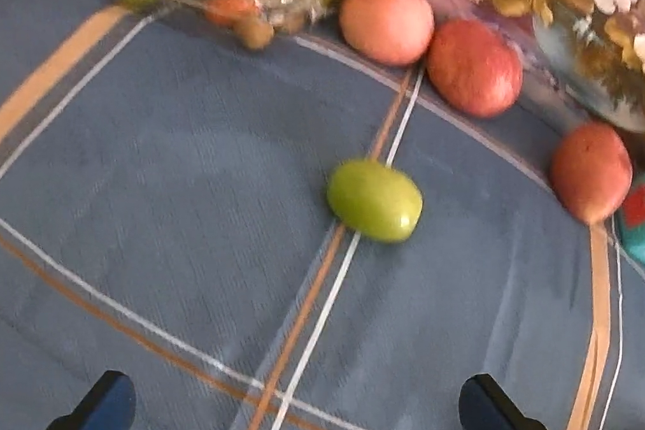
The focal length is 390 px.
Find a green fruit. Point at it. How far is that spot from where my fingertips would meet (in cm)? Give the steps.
Where the fingertips would meet: at (292, 360), depth ≈ 13.1 cm
Green fruit: at (370, 197), depth ≈ 18.8 cm
Ahead = object depth − fingertip depth = 18.8 − 13.1 = 5.7 cm
Right of the fingertips ≈ 3.8 cm
Down from the fingertips ≈ -6.4 cm
Straight-line distance = √(ahead² + right² + down²) = √(5.7² + 3.8² + (-6.4)²) = 9.4 cm
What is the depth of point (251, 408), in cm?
16.9
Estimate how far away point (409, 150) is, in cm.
23.6
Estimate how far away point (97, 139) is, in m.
0.20
